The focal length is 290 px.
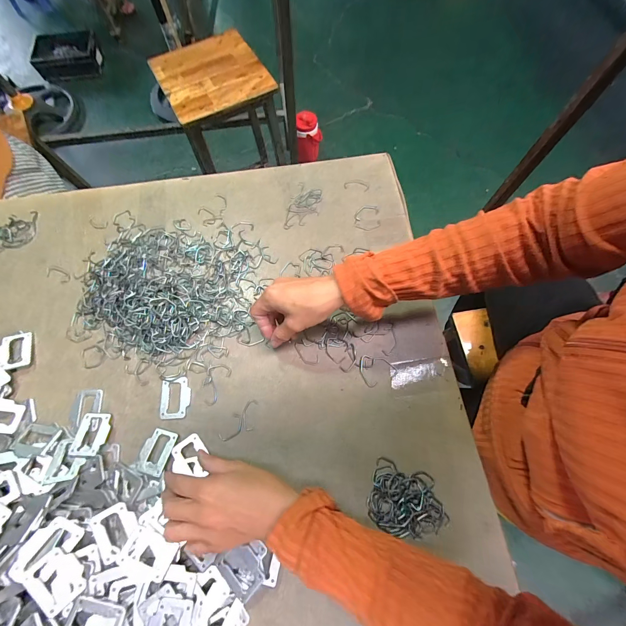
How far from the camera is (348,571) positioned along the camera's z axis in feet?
0.805

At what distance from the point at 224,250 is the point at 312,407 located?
0.889ft

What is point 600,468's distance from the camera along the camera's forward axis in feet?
0.590

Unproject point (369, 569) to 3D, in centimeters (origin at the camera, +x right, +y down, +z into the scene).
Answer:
(4.8, 21.6, 24.6)

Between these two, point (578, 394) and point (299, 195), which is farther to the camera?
point (299, 195)

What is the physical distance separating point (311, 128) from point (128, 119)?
1.134 metres

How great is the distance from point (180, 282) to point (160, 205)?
155mm

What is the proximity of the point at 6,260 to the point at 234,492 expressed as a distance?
0.513 meters

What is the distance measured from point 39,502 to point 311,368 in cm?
33.6

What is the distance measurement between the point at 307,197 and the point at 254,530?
0.453 metres

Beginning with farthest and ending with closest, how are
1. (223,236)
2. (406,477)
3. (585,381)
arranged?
(223,236) → (406,477) → (585,381)

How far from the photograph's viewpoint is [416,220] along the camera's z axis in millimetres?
1602

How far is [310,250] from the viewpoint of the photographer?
1.489 ft

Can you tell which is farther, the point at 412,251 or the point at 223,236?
the point at 223,236

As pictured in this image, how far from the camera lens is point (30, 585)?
0.912 ft

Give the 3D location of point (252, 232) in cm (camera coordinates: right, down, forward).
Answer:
(-9.6, -12.9, 46.7)

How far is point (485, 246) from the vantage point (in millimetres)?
280

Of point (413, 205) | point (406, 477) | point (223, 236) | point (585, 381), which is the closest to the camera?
point (585, 381)

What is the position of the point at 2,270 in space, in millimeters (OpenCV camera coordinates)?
(-486, -66, 456)

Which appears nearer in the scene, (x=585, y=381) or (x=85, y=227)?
(x=585, y=381)

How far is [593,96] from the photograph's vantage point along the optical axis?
61.3 centimetres

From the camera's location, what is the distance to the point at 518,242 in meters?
0.276

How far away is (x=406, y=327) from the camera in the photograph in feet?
1.361
